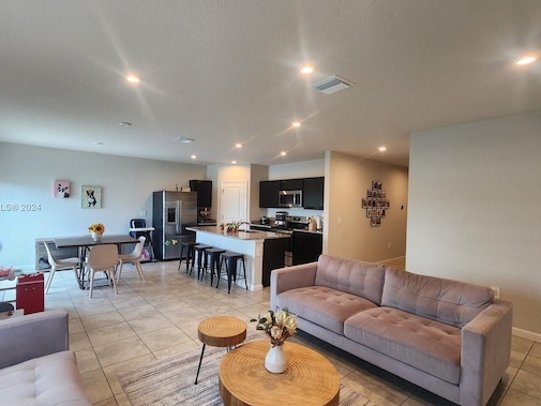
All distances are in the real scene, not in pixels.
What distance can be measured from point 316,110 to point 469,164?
2.18 m

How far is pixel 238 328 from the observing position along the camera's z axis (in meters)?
2.39

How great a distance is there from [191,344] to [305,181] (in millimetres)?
4823

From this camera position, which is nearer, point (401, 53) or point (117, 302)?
point (401, 53)

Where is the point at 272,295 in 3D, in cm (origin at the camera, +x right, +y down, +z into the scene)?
(1, 111, 346)

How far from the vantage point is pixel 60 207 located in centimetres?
609

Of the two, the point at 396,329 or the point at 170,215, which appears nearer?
the point at 396,329

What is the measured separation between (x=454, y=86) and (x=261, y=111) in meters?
1.91

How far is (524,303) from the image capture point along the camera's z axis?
11.9ft

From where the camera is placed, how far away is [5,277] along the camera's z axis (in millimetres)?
3226

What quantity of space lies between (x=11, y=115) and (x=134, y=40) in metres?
3.01

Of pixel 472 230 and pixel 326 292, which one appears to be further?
pixel 472 230

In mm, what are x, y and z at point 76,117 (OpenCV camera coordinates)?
(-2583, -1133, 3643)

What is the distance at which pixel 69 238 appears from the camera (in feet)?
16.9

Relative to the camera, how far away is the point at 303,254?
6.67m

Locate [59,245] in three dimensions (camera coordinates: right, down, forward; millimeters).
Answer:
(-3409, 694, 4361)

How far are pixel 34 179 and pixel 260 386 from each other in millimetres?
6583

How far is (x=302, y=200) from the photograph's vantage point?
7083mm

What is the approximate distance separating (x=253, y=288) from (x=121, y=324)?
219cm

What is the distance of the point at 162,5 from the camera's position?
1.61 metres

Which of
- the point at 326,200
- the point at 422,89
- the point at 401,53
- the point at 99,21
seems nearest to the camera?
the point at 99,21

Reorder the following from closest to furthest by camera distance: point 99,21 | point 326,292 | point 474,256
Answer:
point 99,21 < point 326,292 < point 474,256

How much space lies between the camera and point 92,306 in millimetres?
3889
